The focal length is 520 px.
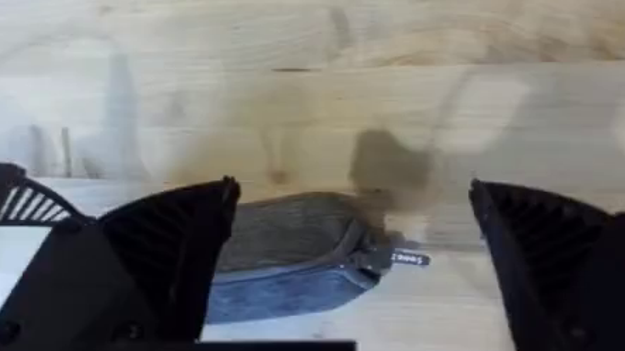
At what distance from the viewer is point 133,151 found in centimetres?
45.8

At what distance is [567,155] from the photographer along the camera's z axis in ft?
1.14

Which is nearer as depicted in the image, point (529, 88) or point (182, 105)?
point (529, 88)

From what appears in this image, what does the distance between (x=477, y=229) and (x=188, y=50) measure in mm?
272

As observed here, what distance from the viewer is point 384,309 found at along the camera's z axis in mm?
398

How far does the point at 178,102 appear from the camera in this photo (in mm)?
440

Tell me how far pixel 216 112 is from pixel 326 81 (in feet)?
0.32

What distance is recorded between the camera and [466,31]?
1.187 ft

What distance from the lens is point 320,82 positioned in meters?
0.40

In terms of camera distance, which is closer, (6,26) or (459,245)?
(459,245)

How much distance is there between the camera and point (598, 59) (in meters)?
0.34

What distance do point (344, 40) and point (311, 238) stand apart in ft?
0.50

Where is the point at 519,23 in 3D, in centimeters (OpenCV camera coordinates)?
(14.6, -10.8, 35.0)

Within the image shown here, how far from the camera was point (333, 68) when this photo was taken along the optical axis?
1.295 ft

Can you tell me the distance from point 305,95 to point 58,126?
23.7 centimetres

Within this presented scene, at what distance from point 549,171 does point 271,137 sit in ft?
0.69

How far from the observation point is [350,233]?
364 mm

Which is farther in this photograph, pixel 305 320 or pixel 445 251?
pixel 305 320

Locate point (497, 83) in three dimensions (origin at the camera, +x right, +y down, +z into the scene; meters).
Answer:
(0.132, -0.066, 0.359)

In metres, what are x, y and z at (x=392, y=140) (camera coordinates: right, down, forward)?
(0.061, -0.027, 0.385)

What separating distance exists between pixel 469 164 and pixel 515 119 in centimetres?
4.6

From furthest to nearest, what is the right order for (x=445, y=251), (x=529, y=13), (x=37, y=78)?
(x=37, y=78) > (x=445, y=251) > (x=529, y=13)

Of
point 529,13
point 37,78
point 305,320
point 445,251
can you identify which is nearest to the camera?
point 529,13
